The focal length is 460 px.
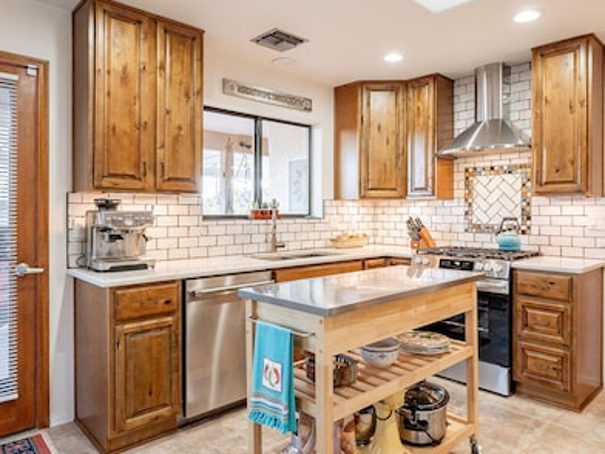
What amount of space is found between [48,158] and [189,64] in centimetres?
106

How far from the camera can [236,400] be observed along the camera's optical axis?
10.1ft

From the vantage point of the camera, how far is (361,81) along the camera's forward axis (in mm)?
4317

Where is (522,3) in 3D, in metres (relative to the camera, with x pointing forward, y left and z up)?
(2.70, -1.33, 1.34)

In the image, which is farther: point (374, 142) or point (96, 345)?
point (374, 142)

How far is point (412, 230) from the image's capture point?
4.12 metres

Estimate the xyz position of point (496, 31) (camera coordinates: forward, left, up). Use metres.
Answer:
(3.12, -1.35, 1.36)

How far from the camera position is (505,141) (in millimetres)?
3584

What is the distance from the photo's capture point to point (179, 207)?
3.47 metres

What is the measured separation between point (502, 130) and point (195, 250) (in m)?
2.64

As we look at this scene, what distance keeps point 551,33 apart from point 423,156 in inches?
55.2

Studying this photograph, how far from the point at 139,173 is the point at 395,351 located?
1867 mm

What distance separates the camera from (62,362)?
9.63ft

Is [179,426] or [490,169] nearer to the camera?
[179,426]

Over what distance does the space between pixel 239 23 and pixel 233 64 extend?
70cm

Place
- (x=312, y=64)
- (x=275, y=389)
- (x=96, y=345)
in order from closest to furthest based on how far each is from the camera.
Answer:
(x=275, y=389), (x=96, y=345), (x=312, y=64)

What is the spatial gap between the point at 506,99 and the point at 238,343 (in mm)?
2936

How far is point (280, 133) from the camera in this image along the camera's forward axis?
433 cm

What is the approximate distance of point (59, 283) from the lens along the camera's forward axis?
114 inches

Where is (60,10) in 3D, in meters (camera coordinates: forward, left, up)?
(2.87, 1.48, 1.34)

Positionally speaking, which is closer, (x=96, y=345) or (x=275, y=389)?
(x=275, y=389)

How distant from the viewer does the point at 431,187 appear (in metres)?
4.11

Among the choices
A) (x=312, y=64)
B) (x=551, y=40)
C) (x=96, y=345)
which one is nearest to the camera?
(x=96, y=345)
